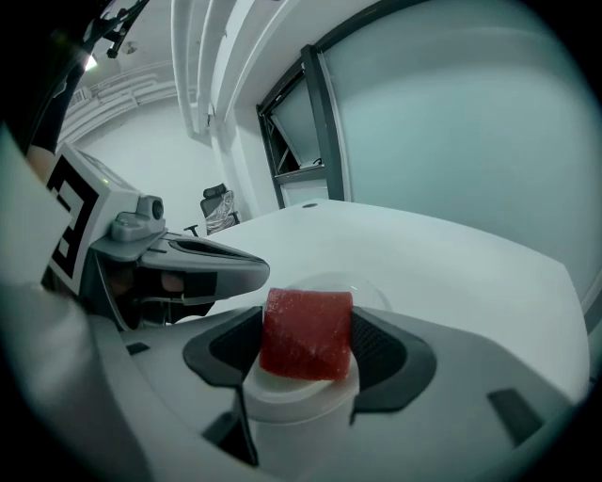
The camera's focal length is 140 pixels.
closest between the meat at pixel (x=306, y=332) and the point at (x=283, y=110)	meat at pixel (x=306, y=332)
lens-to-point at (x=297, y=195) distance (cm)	149.8
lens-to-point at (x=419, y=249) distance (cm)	21.4
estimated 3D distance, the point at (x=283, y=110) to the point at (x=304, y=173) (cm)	75.0
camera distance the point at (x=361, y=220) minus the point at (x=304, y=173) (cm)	-78.9
